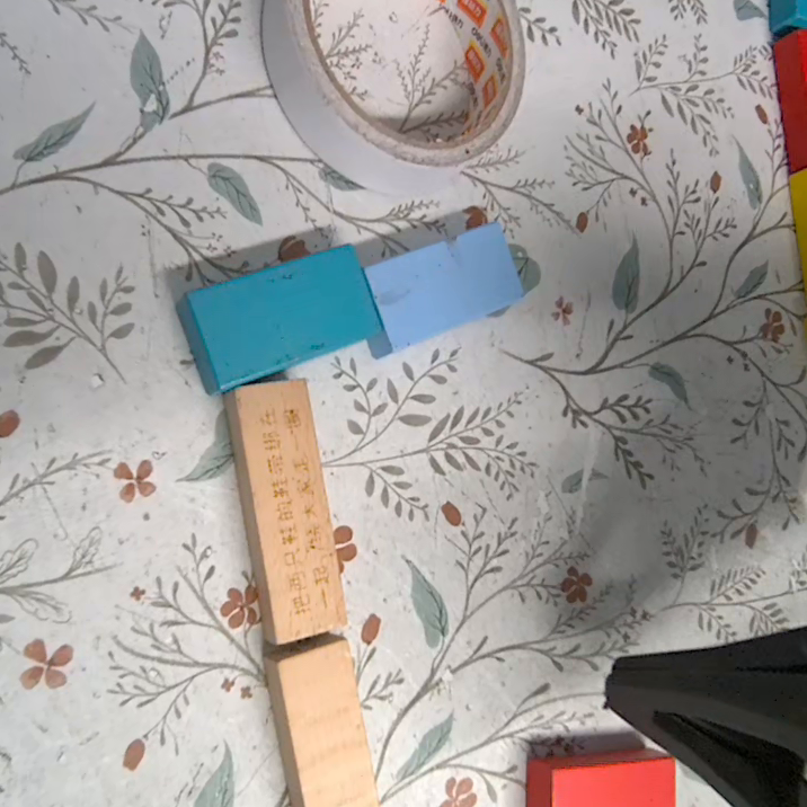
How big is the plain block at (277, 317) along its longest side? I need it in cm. roughly 6.1 centimetres
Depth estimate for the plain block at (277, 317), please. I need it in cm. roughly 23.4 centimetres
